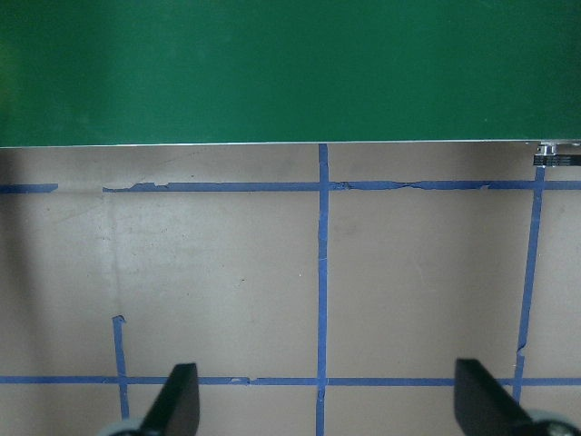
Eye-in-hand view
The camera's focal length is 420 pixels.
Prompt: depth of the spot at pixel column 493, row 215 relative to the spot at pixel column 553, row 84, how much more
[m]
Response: 0.095

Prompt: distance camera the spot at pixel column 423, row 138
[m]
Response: 0.387

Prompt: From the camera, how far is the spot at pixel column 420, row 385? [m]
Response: 0.517

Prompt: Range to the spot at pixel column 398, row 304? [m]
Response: 0.498

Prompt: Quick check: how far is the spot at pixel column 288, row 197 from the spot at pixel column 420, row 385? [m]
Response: 0.284

